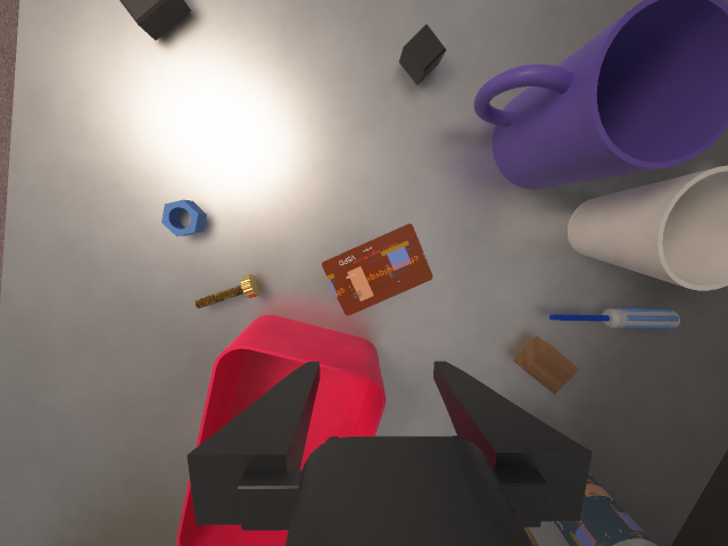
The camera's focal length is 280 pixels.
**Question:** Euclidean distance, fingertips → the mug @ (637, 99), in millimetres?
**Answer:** 244

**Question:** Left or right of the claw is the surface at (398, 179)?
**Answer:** right

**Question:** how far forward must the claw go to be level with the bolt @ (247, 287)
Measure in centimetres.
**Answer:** 7.5

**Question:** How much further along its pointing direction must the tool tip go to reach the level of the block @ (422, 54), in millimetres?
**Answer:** 76

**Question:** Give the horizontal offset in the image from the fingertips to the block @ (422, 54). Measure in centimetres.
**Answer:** right by 3.5

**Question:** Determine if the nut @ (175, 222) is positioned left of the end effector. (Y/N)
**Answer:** Y

